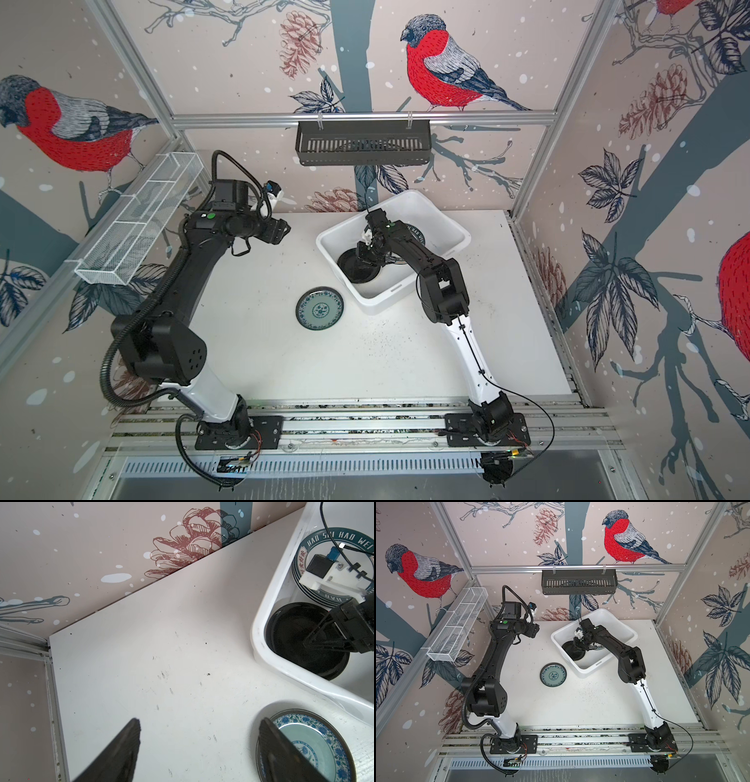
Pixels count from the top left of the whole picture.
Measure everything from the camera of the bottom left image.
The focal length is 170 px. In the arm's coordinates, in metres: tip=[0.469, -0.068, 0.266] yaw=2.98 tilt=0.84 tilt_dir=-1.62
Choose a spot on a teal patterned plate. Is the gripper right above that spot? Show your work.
Teal patterned plate: pixel (321, 744)
Where the gripper would land: (213, 708)
Gap right in the picture ≈ 0.185 m
Gap up in the picture ≈ -0.056 m
Picture right, in the arm's axes = (cos(yaw), sin(yaw)) = (cos(2.98), sin(2.98)) = (-0.987, 0.161)
Picture up, in the arm's axes = (-sin(yaw), cos(yaw)) = (-0.161, -0.987)
Move = gap right × picture right + gap up × picture up = 0.185 × (-0.987, 0.161) + (-0.056) × (-0.161, -0.987) = (-0.174, 0.085) m
Goal = tip + move = (0.469, -0.068) + (-0.174, 0.085) = (0.295, 0.017) m
Distance to move = √((-0.174)² + 0.085²) = 0.194 m
Lined up (within 0.02 m)? 0.194 ≥ 0.02, so no
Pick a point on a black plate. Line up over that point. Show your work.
Black plate: pixel (290, 630)
Where the gripper would land: (213, 708)
Gap right in the picture ≈ 0.164 m
Gap up in the picture ≈ 0.135 m
Picture right, in the arm's axes = (cos(yaw), sin(yaw)) = (cos(2.98), sin(2.98)) = (-0.987, 0.161)
Picture up, in the arm's axes = (-sin(yaw), cos(yaw)) = (-0.161, -0.987)
Move = gap right × picture right + gap up × picture up = 0.164 × (-0.987, 0.161) + 0.135 × (-0.161, -0.987) = (-0.184, -0.107) m
Goal = tip + move = (0.469, -0.068) + (-0.184, -0.107) = (0.285, -0.175) m
Distance to move = √((-0.184)² + (-0.107)²) = 0.213 m
Lined up before the move (within 0.02 m)? 0.213 ≥ 0.02, so no
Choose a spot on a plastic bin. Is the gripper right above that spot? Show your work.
Plastic bin: pixel (260, 640)
Where the gripper would land: (213, 708)
Gap right in the picture ≈ 0.067 m
Gap up in the picture ≈ 0.078 m
Picture right, in the arm's axes = (cos(yaw), sin(yaw)) = (cos(2.98), sin(2.98)) = (-0.987, 0.161)
Picture up, in the arm's axes = (-sin(yaw), cos(yaw)) = (-0.161, -0.987)
Move = gap right × picture right + gap up × picture up = 0.067 × (-0.987, 0.161) + 0.078 × (-0.161, -0.987) = (-0.079, -0.066) m
Goal = tip + move = (0.469, -0.068) + (-0.079, -0.066) = (0.390, -0.134) m
Distance to move = √((-0.079)² + (-0.066)²) = 0.103 m
Lined up (within 0.02 m)? 0.103 ≥ 0.02, so no
